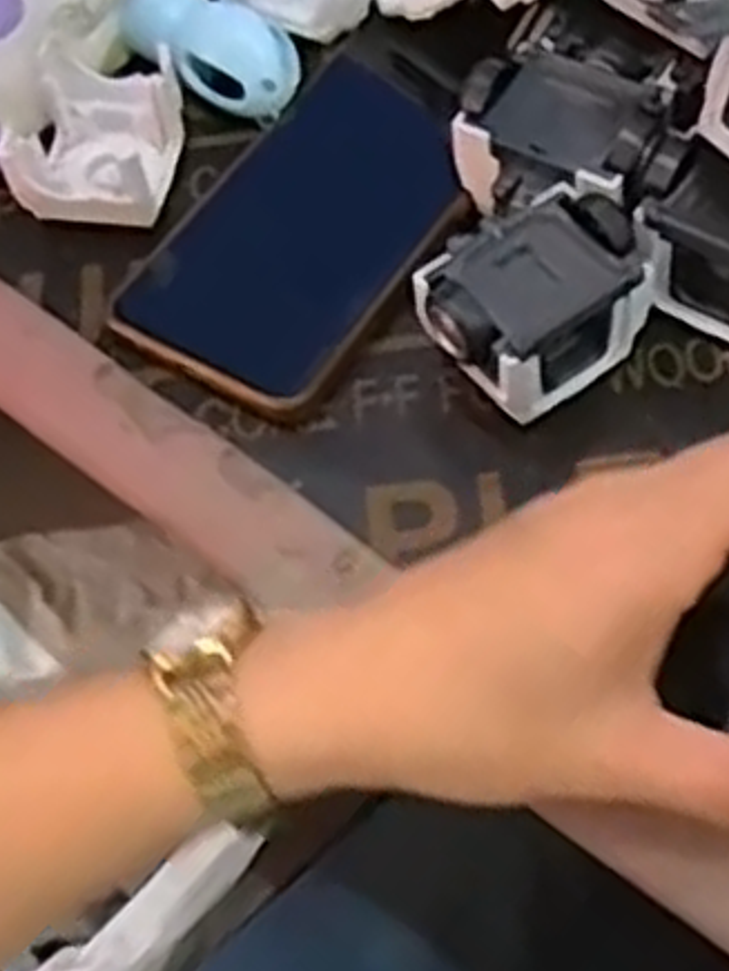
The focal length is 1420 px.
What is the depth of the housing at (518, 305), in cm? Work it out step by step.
Edges: (447, 361), (634, 222)
Physical size ≈ 6.8 cm
Size in the image = sqrt((634 - 447)^2 + (361 - 222)^2) = 233 px
Distance from the camera = focal length * physical size / size in the image = 1420 * 6.8 / 233 = 41.4 cm
